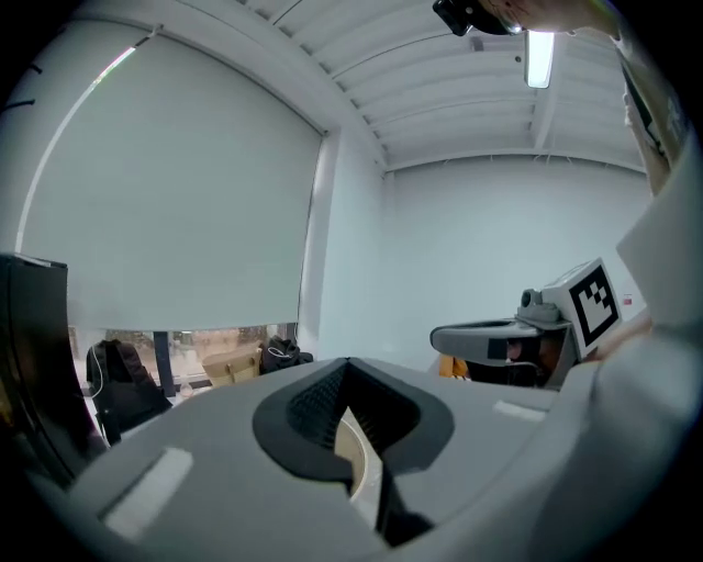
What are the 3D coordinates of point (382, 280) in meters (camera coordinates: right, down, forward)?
(0.415, 0.027, 2.094)

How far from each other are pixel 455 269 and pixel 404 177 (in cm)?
142.7

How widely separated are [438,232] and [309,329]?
1745 mm

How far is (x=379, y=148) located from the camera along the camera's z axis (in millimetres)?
1789

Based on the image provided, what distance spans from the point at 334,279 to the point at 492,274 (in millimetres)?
1637

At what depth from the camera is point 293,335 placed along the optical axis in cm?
131.5

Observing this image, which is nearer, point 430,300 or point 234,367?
point 234,367

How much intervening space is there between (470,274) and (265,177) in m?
2.09

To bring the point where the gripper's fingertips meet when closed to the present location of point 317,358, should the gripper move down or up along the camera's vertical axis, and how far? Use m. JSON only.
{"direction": "down", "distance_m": 0.556}

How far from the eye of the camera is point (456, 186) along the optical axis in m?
1.69

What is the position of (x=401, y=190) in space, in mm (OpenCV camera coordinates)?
(699, -1203, 2064)

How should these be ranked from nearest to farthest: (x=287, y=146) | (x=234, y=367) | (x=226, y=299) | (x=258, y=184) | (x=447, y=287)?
(x=234, y=367), (x=226, y=299), (x=258, y=184), (x=287, y=146), (x=447, y=287)

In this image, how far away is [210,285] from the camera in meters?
0.76

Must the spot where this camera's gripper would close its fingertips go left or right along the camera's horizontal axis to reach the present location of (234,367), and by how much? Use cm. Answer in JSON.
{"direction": "left", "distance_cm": 63.4}

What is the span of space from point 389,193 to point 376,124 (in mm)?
899

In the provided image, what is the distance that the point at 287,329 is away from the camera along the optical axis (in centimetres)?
133.0

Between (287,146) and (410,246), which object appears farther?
(410,246)

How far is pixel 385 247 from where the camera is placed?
210.4 centimetres

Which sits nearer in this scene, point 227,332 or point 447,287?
point 227,332

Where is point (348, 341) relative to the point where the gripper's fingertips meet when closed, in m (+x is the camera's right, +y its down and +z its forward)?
(-0.022, 0.546, 1.396)

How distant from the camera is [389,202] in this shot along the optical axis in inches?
82.51

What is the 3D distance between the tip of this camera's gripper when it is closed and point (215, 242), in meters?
1.03

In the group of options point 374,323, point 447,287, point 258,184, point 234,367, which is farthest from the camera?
point 374,323

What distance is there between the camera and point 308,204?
1.33 meters

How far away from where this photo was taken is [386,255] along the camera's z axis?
82.75 inches

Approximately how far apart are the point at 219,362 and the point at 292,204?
3.828 ft

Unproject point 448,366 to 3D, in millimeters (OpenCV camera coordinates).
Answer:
(809, 723, 1158)
